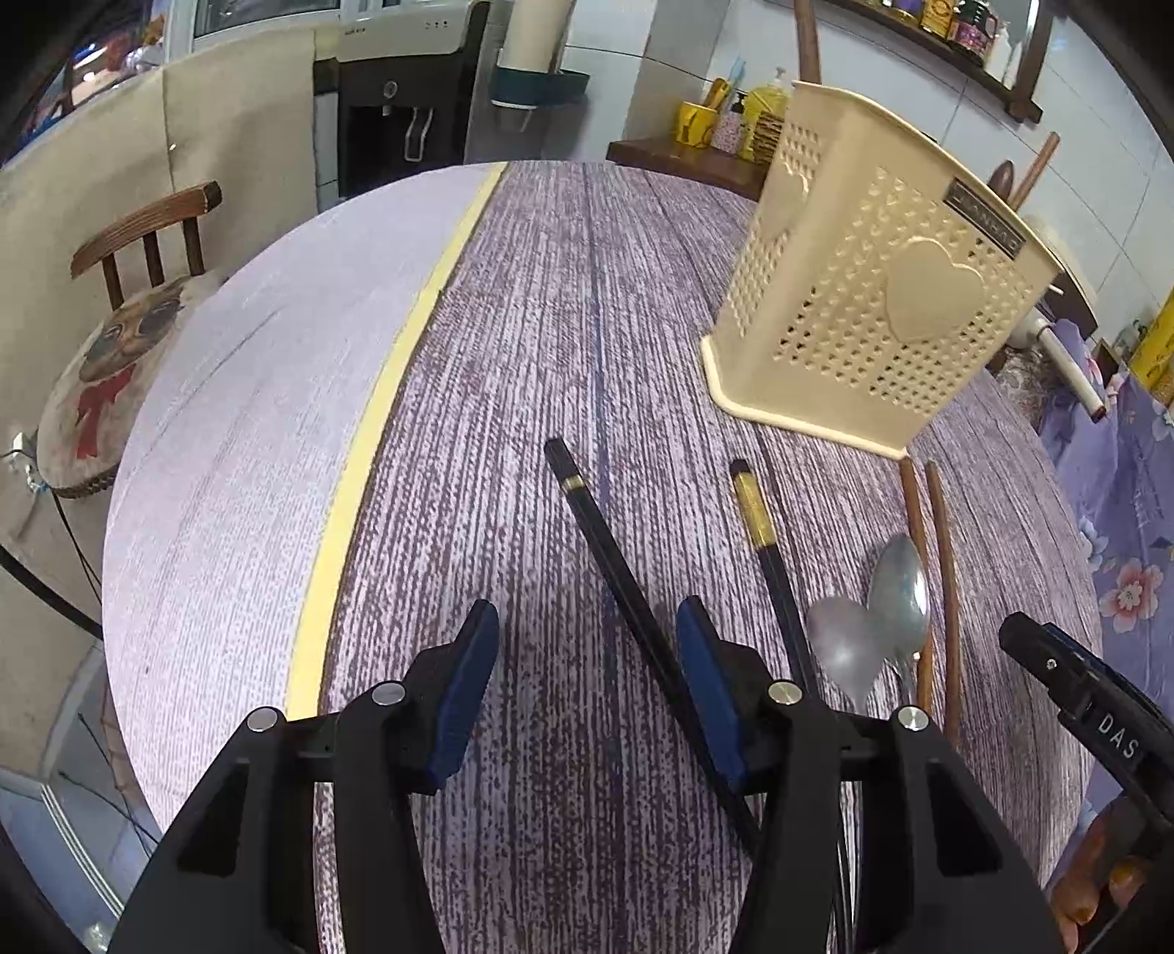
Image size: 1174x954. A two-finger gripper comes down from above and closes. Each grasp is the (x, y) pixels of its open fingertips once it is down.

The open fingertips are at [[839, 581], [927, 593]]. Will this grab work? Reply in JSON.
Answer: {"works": true}

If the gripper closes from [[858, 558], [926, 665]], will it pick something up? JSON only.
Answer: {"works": false, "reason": "slips"}

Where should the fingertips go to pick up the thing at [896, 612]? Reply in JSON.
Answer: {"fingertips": [[847, 608], [933, 615]]}

